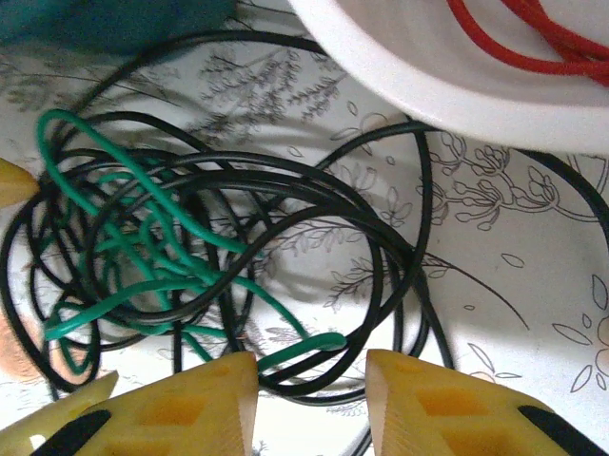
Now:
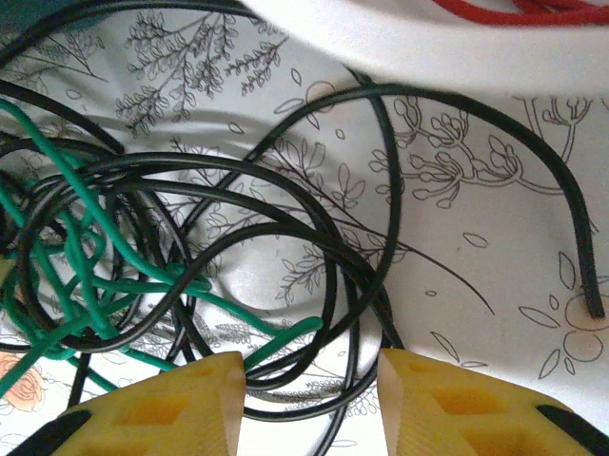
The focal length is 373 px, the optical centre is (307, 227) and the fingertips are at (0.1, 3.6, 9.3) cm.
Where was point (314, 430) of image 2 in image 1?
[354, 427]
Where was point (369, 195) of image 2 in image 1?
[415, 216]
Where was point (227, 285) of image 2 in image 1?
[280, 292]
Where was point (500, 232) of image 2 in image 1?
[537, 254]
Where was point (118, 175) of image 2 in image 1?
[186, 178]
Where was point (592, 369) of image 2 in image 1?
out of view
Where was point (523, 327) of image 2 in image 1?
[557, 343]
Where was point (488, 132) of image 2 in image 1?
[528, 163]
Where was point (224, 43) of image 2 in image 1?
[287, 77]
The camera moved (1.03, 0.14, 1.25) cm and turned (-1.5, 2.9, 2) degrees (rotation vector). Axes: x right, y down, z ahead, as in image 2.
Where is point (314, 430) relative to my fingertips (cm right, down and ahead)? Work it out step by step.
In image 1: (354, 427)
Lens distortion: small
Corrected for the turn = (354, 427) rotated by (1.5, -2.9, -2) degrees = (341, 412)
Parallax in x = 341 - 314 = 27 px
Pixels from centre = 341 - 307 = 34 px
Depth = (focal length * move right - pixels from centre * move ahead) / parallax = (373 * 1.03 - 34 * 1.25) / 27 = (384.19 - 42.5) / 27 = 341.69 / 27 = 12.7 cm
Right of the camera = (x - centre x) * depth / focal length = (314 - 307) * 12.7 / 373 = 0.2 cm
Down from the camera = (y - centre y) * depth / focal length = (430 - 227) * 12.7 / 373 = 6.9 cm
Offset = (right, down, depth) - fingertips = (0.2, 6.9, 12.7) - (0.1, 3.6, 9.3) = (0.1, 3.3, 3.4) cm
If I closed now, would that point be between the fingertips? no
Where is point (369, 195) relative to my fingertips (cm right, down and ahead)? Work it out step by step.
In image 1: (415, 216)
Lens distortion: small
Corrected for the turn = (415, 216) rotated by (1.5, -2.9, -2) degrees = (394, 203)
Parallax in x = 394 - 369 = 25 px
Pixels from centre = 394 - 307 = 87 px
Depth = (focal length * move right - pixels from centre * move ahead) / parallax = (373 * 1.03 - 87 * 1.25) / 25 = (384.19 - 108.75) / 25 = 275.44 / 25 = 11.0 cm
Right of the camera = (x - centre x) * depth / focal length = (369 - 307) * 11.0 / 373 = 1.8 cm
Down from the camera = (y - centre y) * depth / focal length = (195 - 227) * 11.0 / 373 = -0.9 cm
Offset = (right, down, depth) - fingertips = (1.8, -0.9, 11.0) - (0.1, 3.6, 9.3) = (1.7, -4.5, 1.7) cm
If I closed now, would that point be between the fingertips? no
